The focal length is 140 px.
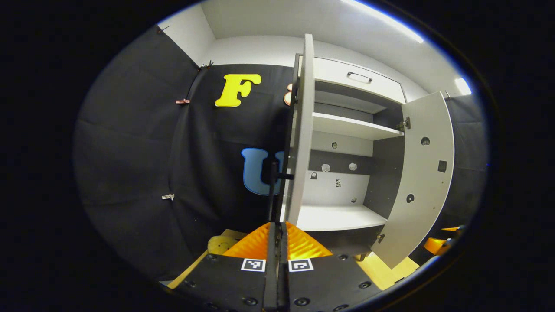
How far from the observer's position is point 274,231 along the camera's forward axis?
4.29 inches

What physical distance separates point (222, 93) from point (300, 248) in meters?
0.924

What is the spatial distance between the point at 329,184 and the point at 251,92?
0.743 meters

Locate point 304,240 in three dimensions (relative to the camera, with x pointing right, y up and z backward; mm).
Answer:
(23, -77, -94)

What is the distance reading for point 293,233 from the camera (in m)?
0.108

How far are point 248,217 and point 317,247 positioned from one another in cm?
78.9

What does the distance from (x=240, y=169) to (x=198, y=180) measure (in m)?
0.299

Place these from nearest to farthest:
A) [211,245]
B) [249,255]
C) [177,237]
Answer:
[249,255] → [211,245] → [177,237]

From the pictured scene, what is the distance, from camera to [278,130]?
735 millimetres

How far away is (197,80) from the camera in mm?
727

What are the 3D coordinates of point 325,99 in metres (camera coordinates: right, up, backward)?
(0.232, 0.314, -0.565)

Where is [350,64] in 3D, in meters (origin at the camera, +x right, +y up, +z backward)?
(0.295, 0.423, -0.368)

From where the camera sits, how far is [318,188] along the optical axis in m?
0.684

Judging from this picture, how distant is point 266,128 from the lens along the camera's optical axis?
0.738 metres

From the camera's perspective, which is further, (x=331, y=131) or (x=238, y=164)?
(x=238, y=164)

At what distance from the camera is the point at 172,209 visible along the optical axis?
704mm

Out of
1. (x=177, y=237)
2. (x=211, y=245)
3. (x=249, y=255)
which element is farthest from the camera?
(x=177, y=237)

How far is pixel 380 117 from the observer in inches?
21.93

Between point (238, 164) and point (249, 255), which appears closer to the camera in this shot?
point (249, 255)

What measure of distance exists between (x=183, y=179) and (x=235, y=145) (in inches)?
17.17

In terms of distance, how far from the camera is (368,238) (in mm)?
451

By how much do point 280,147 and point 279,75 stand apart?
1.745 feet

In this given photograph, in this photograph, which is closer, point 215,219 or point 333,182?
point 333,182
